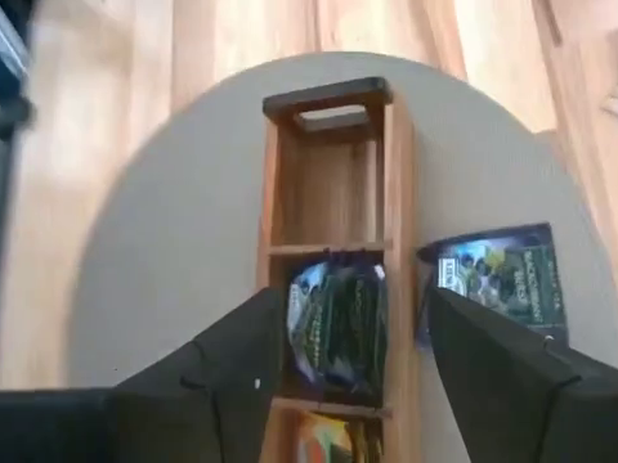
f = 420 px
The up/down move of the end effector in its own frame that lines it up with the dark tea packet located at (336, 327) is 5.5 cm down.
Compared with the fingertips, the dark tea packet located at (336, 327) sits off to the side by 0.3 cm to the left.
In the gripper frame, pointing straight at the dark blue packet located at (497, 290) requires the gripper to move down.
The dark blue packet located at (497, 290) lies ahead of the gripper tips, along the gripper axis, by 10.0 cm.
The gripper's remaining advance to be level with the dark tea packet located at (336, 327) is 7.4 cm.
